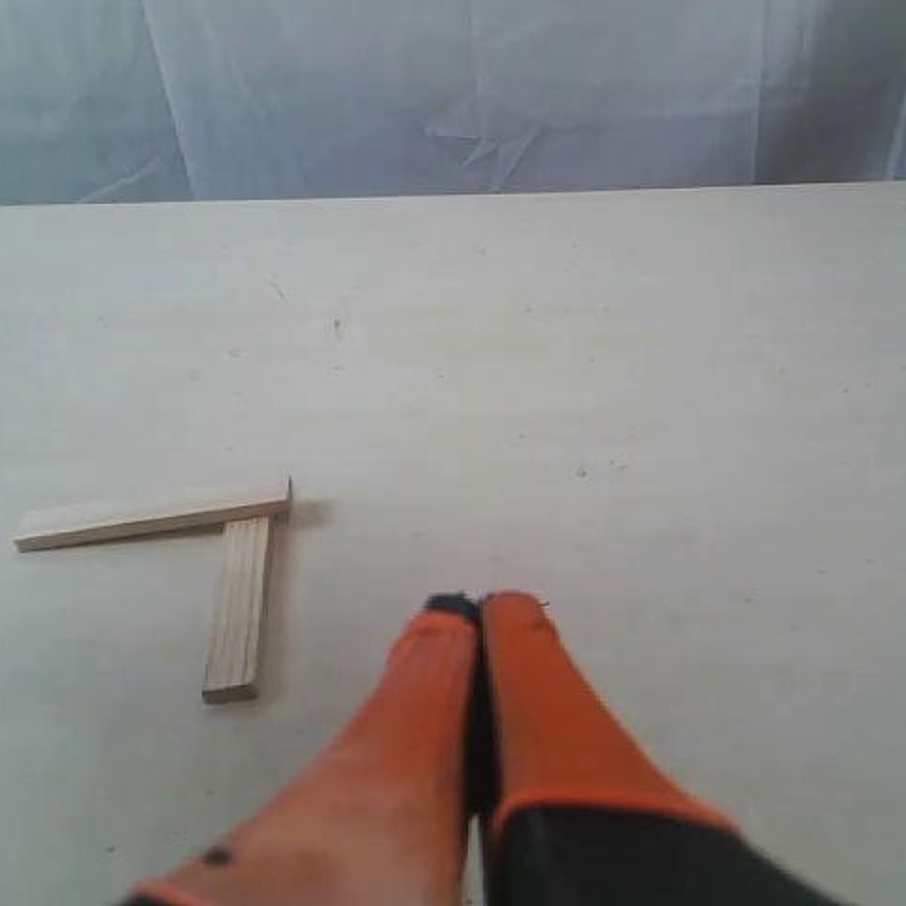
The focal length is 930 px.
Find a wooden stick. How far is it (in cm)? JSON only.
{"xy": [63, 527], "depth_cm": 39.0}
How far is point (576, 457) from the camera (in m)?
0.427
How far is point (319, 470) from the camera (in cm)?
42.5
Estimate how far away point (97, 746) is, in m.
0.311
